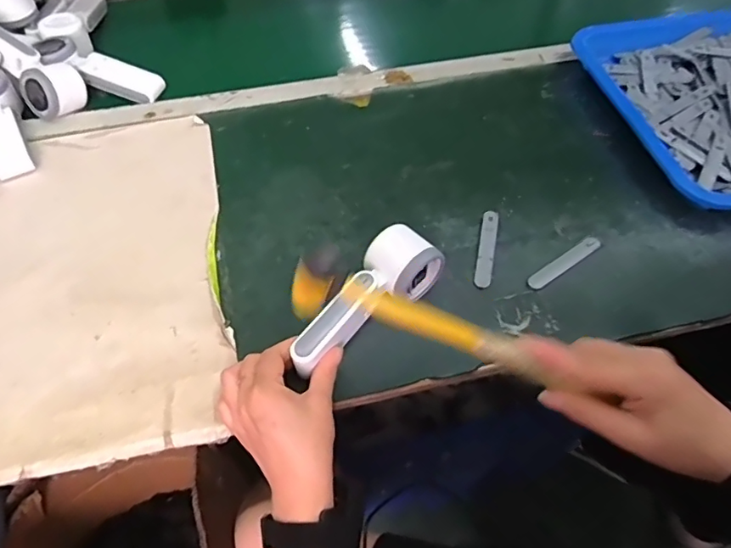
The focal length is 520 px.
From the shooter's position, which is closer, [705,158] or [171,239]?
[171,239]

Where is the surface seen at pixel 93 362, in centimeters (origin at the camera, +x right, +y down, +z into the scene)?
(-24.1, 7.9, 45.2)

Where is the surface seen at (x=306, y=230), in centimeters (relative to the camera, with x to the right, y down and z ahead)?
(-6.2, -4.6, 54.9)

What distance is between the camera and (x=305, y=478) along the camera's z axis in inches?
14.73

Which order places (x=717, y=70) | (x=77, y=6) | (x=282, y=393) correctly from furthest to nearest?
(x=77, y=6), (x=717, y=70), (x=282, y=393)

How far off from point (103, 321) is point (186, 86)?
130.1 centimetres

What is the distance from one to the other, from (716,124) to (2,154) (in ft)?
2.660

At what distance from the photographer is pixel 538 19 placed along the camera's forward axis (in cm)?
114.8

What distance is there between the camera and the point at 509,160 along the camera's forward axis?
61.4cm

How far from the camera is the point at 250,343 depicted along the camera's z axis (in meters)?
0.466

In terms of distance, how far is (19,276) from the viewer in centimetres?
50.0

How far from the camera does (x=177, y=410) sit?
0.433 metres

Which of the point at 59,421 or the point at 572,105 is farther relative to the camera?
the point at 572,105

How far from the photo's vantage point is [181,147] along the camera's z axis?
0.613 metres

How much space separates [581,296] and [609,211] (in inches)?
4.22

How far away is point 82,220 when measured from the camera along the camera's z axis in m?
0.544

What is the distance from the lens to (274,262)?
513 mm

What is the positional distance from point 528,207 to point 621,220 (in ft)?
0.312

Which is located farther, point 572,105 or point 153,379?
point 572,105

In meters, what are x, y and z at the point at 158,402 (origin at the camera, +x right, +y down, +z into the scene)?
(-0.176, 0.109, 0.436)

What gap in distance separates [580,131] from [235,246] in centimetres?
43.4

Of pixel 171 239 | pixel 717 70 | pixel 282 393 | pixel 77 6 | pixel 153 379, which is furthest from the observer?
pixel 77 6

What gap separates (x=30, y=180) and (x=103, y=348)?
0.252m
